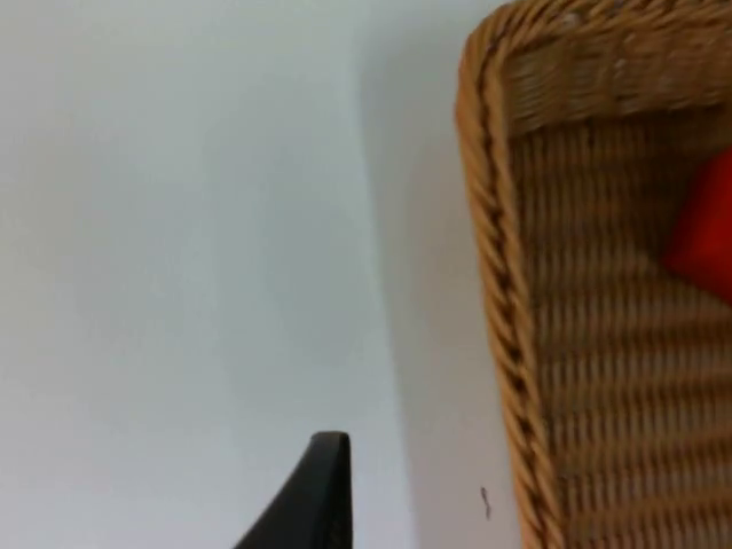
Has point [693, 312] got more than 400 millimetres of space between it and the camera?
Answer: no
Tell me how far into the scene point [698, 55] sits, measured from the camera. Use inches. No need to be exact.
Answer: 11
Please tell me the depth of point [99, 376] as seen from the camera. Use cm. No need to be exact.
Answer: 28
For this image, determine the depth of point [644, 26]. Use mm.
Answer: 260
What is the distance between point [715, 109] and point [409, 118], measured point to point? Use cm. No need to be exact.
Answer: 14
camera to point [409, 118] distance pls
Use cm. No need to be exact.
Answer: 31
